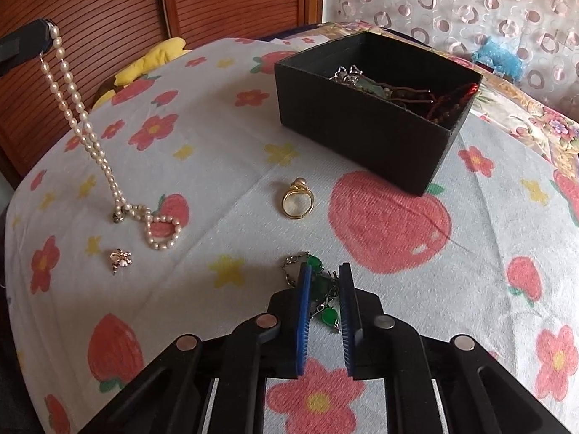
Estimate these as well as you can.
Prompt: What's the camera's distance to the black rectangular cardboard box seen at (369, 126), in centimeters?
Response: The black rectangular cardboard box seen at (369, 126) appears at a camera distance of 15.0 cm.

Prompt: Width across the pale bead seen at (298, 200), please. (in centimeters)
Response: To grasp the pale bead seen at (298, 200), the gripper must open about 2.0 cm.

Prompt: So how far is the black rectangular cardboard box seen at (369, 126) from the small gold flower-shaped earring seen at (121, 259), in centimeters?
Response: distance from the black rectangular cardboard box seen at (369, 126) to the small gold flower-shaped earring seen at (121, 259) is roughly 17.6 cm

